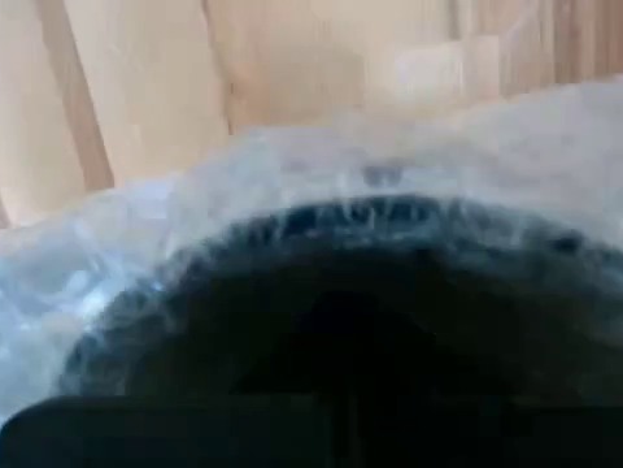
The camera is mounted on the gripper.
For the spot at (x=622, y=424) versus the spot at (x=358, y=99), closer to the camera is the spot at (x=622, y=424).
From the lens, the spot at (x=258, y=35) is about 10.9cm away.
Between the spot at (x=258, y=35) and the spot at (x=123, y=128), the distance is 4.5cm.
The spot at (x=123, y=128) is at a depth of 11.7cm.
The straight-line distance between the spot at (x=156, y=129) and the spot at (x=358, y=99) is 5.6cm.
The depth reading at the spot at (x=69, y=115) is 11.5cm.
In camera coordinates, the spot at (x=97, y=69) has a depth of 11.1cm.
